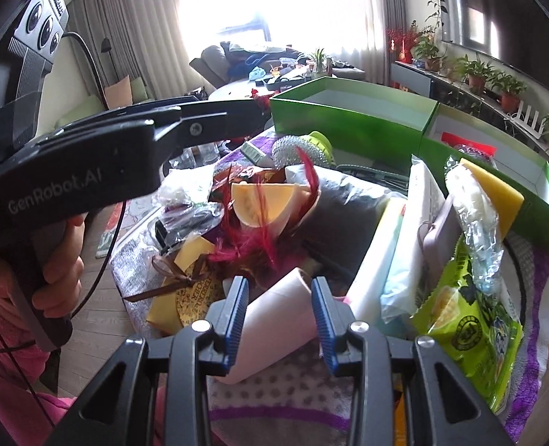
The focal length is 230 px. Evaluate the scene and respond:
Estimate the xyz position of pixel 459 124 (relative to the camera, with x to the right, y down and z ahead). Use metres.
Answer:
(0.361, -0.196, 0.304)

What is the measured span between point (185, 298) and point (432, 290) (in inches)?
7.31

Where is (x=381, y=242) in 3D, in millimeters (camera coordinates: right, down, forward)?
(74, 13, 146)

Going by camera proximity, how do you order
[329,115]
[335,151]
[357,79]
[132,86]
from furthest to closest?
[132,86], [357,79], [335,151], [329,115]

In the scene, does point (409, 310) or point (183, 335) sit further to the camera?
point (409, 310)

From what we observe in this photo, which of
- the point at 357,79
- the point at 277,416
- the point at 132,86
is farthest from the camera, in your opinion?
the point at 132,86

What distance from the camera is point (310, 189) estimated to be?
17.2cm

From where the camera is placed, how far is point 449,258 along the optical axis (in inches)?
4.42

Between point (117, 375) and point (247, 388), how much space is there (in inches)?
5.29

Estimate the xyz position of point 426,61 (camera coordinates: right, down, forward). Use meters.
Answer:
(1.373, -1.482, 1.313)

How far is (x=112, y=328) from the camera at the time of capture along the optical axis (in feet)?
2.414

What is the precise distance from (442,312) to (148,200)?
141.6 centimetres

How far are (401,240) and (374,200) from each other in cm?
5.1

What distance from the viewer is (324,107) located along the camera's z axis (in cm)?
30.5

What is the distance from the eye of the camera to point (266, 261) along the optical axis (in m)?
0.172

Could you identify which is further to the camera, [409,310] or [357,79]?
[357,79]

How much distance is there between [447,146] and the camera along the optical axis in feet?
0.682

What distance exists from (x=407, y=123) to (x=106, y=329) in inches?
50.91

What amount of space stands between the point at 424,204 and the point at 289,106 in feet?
0.960

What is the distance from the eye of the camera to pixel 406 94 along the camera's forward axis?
349mm

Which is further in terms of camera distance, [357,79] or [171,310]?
[357,79]

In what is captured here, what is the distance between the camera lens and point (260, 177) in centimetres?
26.3

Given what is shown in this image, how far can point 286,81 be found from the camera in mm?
906
